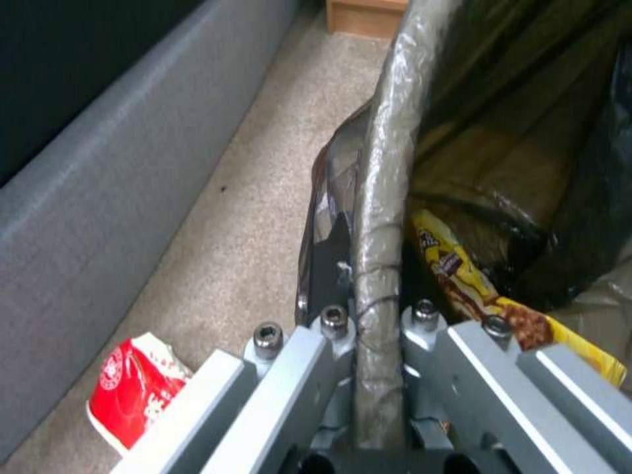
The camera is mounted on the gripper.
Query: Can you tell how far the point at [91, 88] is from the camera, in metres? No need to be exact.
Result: 0.36 m
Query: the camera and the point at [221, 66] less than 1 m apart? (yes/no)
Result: yes
